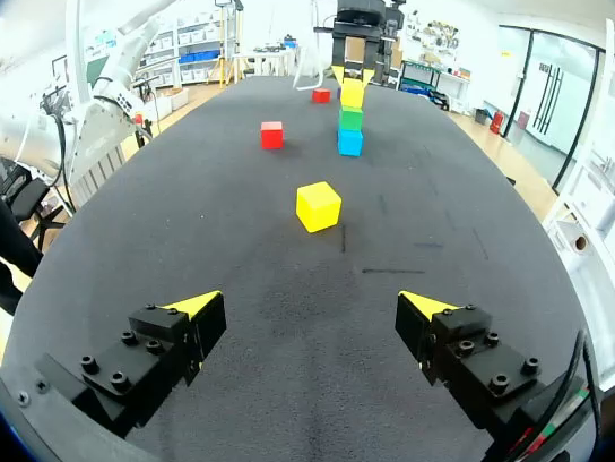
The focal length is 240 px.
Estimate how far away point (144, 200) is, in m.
0.228
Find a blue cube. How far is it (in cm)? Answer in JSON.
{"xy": [348, 139], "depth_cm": 32.1}
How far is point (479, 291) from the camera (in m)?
0.172
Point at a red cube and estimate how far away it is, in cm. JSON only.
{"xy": [273, 129], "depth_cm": 31.7}
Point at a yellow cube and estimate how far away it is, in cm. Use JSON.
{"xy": [318, 202], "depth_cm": 20.4}
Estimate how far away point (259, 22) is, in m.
3.265
